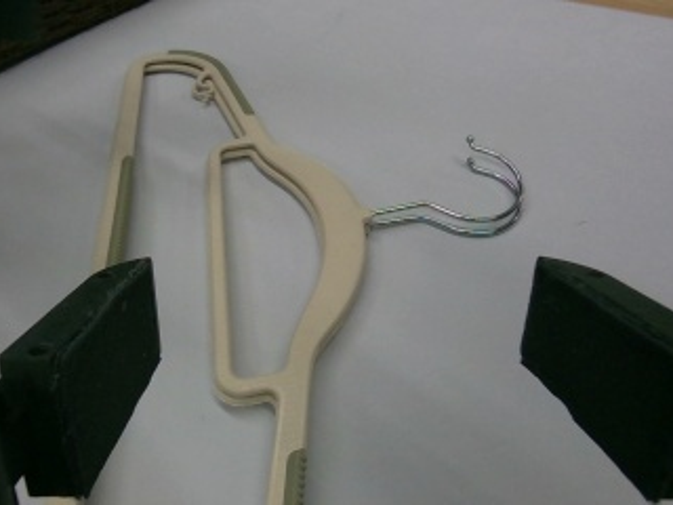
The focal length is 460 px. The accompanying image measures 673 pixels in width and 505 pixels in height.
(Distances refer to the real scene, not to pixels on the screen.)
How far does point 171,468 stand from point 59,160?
8.36 inches

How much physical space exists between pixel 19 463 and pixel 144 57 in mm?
345

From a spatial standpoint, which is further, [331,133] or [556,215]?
[331,133]

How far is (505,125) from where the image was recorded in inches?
10.55

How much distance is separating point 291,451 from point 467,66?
0.27 m

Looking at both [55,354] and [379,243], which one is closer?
[55,354]

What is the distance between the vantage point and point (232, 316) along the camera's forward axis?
19.1 cm

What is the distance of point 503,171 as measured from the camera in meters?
0.24

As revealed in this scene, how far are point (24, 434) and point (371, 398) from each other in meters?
0.12

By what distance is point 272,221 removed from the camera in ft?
0.74

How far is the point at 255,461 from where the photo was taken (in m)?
0.15

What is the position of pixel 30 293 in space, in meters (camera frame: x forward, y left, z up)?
(0.204, 0.145, -0.019)

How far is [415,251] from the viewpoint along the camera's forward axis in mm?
211

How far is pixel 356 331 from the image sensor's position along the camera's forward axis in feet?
0.61

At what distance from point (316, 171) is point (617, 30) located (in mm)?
247

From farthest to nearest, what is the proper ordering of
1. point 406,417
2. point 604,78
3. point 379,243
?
point 604,78 → point 379,243 → point 406,417

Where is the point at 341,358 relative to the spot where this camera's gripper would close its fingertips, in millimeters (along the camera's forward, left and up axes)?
(65, -2, -35)

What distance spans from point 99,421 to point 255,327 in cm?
11.8

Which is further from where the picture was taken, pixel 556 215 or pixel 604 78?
pixel 604 78

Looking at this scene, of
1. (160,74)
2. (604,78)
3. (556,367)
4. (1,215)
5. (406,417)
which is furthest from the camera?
(160,74)

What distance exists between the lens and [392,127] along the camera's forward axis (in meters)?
0.27

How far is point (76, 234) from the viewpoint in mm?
228

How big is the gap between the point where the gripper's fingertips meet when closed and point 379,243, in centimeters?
10.5

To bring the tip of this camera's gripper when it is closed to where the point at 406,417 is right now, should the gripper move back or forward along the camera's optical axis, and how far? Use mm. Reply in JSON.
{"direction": "forward", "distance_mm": 49}

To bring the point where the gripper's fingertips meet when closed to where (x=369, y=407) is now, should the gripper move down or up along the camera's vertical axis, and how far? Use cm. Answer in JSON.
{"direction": "down", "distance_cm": 4.9}

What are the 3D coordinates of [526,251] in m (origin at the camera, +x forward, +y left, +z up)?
(0.208, -0.083, 0.000)

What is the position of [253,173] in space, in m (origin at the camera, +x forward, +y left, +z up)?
(0.252, 0.047, 0.044)
